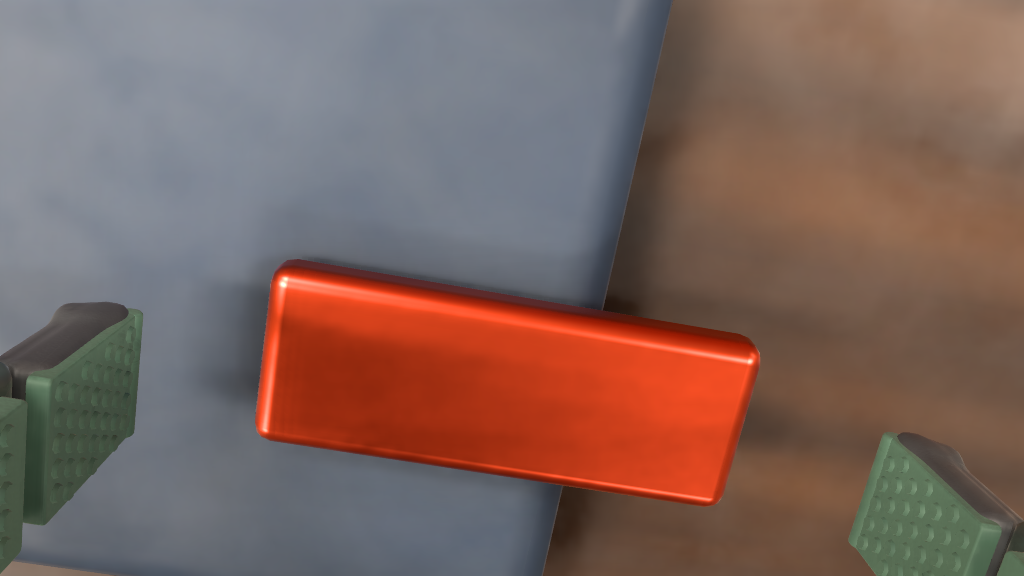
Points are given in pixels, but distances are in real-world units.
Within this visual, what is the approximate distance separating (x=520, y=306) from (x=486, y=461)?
0.110 feet

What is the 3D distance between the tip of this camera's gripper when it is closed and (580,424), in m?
0.019

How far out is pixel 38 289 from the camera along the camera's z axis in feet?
0.599

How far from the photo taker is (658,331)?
0.586 ft

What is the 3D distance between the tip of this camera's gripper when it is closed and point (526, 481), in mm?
35

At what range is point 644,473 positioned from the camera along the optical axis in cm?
18.5

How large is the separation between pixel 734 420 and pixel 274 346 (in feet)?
0.308

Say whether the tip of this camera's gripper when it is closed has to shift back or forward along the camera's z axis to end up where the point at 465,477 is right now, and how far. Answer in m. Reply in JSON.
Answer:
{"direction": "forward", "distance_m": 0.030}

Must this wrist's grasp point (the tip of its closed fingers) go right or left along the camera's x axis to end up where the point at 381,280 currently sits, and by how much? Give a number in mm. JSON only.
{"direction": "left", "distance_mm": 26}

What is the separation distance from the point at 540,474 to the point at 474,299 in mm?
40

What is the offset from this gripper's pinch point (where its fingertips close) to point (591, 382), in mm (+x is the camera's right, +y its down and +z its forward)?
(15, -8, 11)

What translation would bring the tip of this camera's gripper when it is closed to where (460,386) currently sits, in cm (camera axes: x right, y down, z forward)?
(-1.1, -0.7, 1.0)

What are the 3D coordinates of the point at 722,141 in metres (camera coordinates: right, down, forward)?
(0.049, -0.034, 0.206)

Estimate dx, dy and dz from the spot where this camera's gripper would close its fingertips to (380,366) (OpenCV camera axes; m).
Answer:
(-0.027, -0.011, 0.009)

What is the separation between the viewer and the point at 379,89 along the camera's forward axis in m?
0.173

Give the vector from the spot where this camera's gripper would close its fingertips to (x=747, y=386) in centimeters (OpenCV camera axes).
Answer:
(4.7, -0.7, 1.3)

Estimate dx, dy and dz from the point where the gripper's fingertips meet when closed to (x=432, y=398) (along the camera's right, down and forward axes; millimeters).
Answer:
(-16, -5, 11)

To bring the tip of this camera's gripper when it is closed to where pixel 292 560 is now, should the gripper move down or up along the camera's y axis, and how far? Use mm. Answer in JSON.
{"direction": "down", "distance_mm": 35}

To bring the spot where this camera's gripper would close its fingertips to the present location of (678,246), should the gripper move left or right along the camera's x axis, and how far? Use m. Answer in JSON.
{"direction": "right", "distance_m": 0.039}

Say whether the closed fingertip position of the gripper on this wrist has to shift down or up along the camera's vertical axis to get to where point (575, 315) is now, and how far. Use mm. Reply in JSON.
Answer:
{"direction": "up", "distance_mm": 21}
